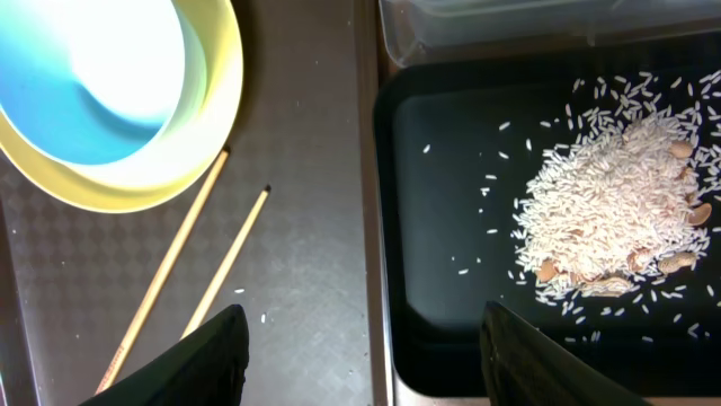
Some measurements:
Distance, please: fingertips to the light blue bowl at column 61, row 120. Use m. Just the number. 0.245
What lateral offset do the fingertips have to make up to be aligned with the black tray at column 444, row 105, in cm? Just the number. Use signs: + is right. +5.3
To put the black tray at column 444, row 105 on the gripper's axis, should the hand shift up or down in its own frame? up
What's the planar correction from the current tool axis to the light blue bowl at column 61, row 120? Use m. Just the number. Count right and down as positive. (-0.188, -0.023)
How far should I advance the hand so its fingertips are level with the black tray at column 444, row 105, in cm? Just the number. 15.8
